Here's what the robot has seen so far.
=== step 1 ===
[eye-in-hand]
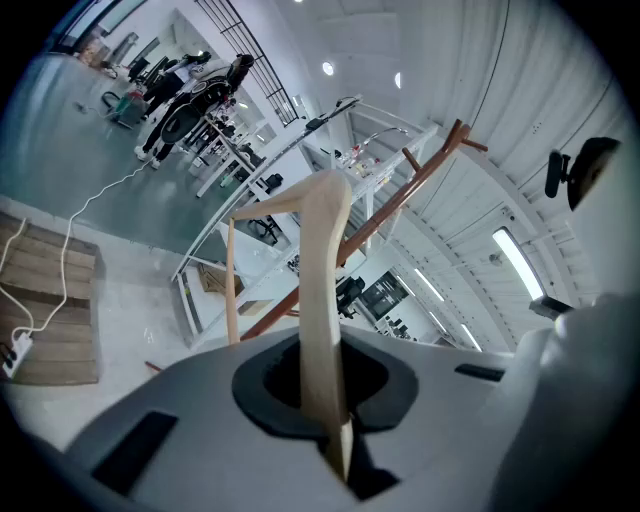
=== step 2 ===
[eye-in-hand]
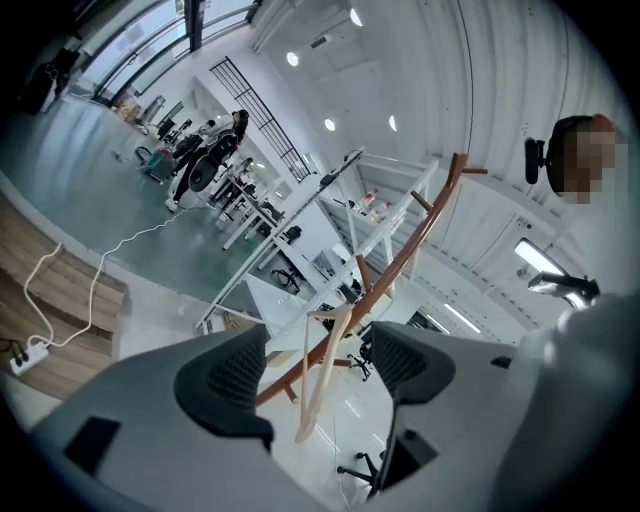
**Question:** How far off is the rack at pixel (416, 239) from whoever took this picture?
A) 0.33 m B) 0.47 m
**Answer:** A

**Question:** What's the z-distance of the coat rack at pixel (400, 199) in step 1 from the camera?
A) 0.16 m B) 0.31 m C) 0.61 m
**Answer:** B

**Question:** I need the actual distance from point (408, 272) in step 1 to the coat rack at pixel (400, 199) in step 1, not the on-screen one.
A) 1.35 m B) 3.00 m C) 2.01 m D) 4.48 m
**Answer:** D

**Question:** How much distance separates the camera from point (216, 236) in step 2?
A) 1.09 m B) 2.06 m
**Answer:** B

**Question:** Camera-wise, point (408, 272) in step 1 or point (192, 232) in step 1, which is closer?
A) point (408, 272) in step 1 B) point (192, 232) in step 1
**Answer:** B

